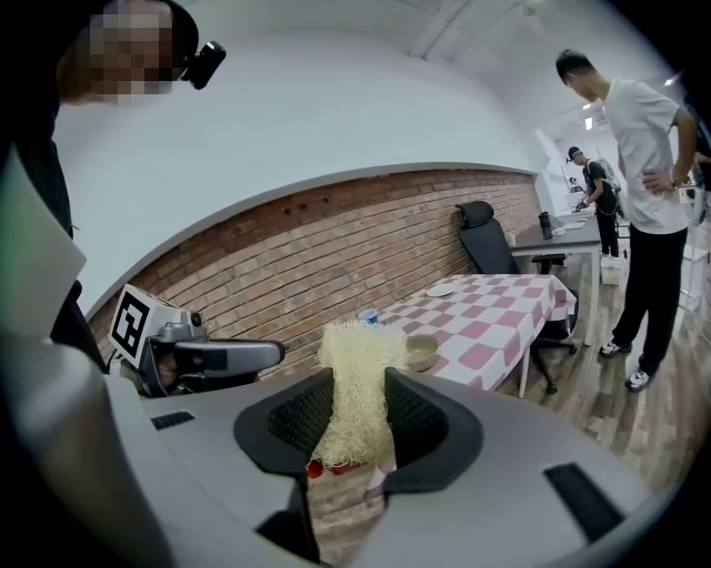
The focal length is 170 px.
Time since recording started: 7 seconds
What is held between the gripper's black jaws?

A pale yellow block of dried noodles

what is distance of the spot at (428, 397) to the camera
Answer in metres. Digits only.

0.068

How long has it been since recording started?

7 seconds

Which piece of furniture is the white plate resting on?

The white plate is on the table with the checked cloth.

Which one is deeper in the image, the spot at (276, 242) or the spot located at (358, 377)?

spot at (276, 242)

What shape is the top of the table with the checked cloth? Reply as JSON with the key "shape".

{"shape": "rectangular"}

